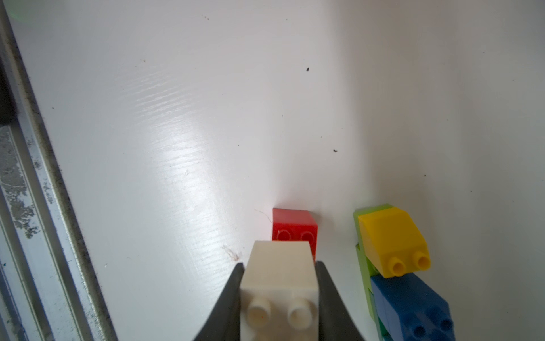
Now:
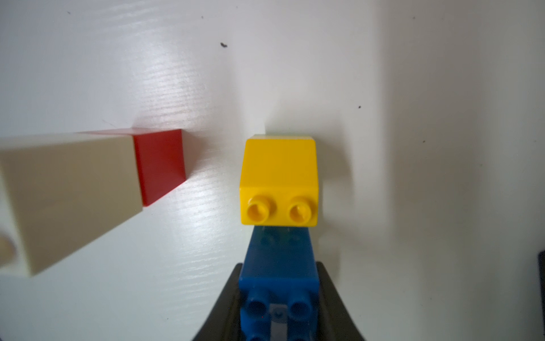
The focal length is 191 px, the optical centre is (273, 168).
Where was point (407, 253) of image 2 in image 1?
[476, 270]
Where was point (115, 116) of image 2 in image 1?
[264, 202]
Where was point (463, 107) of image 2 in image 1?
[485, 162]
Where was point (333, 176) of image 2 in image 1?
[413, 220]
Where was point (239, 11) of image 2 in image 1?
[343, 129]
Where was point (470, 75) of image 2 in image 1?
[484, 143]
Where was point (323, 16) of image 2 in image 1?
[391, 124]
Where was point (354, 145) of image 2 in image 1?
[423, 197]
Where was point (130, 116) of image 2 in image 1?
[274, 201]
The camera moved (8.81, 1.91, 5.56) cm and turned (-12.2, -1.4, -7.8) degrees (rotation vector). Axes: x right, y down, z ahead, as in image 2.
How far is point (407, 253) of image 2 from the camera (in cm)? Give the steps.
In image 1: (476, 270)
Lens distortion: small, but non-square pixels can throw off triangulation
Depth ≈ 13.8 cm
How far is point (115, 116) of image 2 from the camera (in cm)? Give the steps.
In image 1: (264, 202)
Lens distortion: small
Without the rotation = (264, 202) rotated by (12.2, 1.4, 7.8) degrees = (267, 160)
Disparity in x = 267 - 115 = 152 px
Pixels from centre = 267 - 273 = -6 px
Depth = (focal length * move right - pixels from centre * move ahead) / disparity = (191 * 8.81 - (-6) * 5.56) / 152 = (1682.71 - (-33.36)) / 152 = 1716.07 / 152 = 11.3 cm
